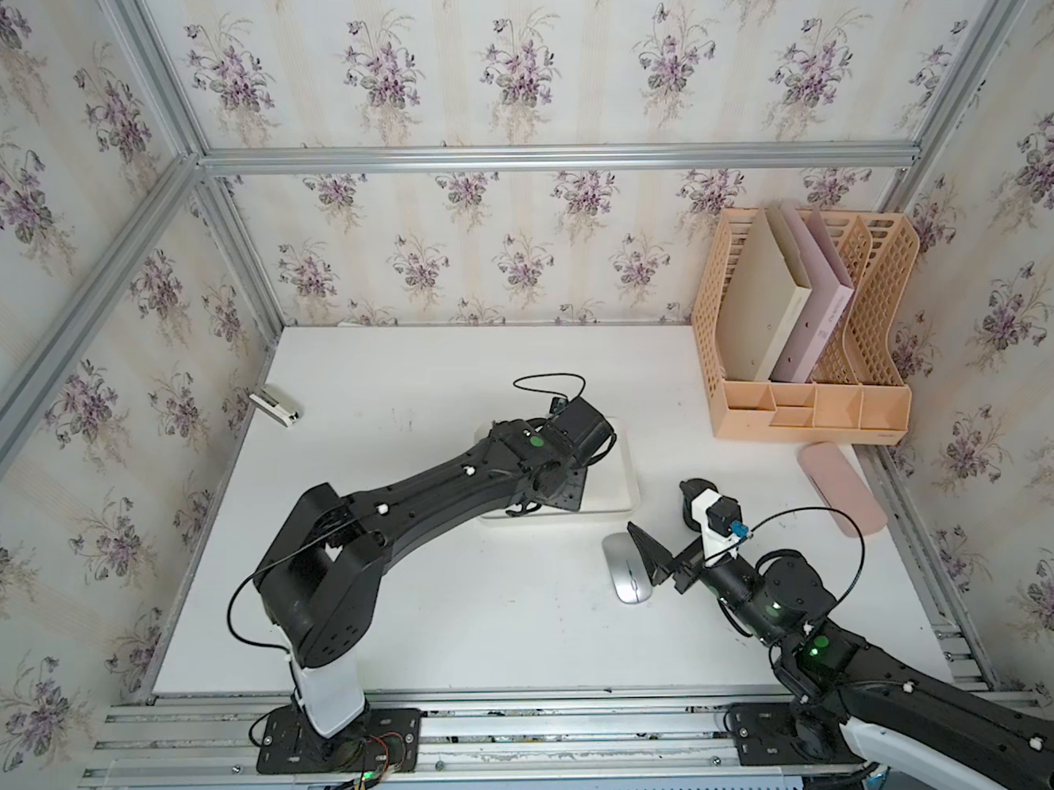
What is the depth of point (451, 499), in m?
0.53
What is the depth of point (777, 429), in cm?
101.7
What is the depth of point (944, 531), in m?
0.95
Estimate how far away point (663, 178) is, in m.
1.03
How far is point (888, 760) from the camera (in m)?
0.60
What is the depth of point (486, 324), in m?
1.27
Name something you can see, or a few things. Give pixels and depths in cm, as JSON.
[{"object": "peach plastic file organizer", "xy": [857, 390], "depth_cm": 101.5}, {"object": "pink folder", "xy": [828, 298], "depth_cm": 88.2}, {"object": "beige folder", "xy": [762, 297], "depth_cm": 101.8}, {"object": "aluminium base rail frame", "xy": [640, 771], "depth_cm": 72.6}]
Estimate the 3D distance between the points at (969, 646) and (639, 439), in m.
0.57
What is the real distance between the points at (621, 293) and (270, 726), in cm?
94.6
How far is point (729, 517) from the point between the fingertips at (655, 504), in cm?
14.4
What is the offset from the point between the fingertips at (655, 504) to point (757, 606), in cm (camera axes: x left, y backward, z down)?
-8.4, 13.2, 8.2
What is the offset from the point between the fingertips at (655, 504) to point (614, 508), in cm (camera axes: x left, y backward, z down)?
2.7, -18.9, 4.6
